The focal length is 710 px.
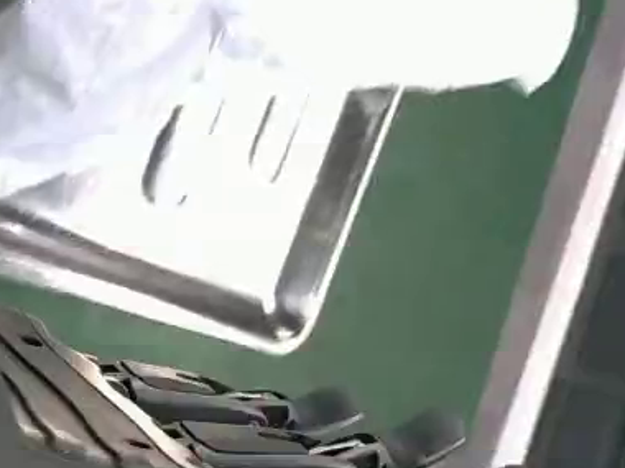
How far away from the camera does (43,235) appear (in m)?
0.259

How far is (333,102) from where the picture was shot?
0.350 m

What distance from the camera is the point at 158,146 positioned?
28.6 centimetres

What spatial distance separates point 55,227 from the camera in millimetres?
261

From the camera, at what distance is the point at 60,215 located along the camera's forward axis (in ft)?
0.858

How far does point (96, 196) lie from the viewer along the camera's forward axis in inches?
10.63

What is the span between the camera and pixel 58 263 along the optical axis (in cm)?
25.6
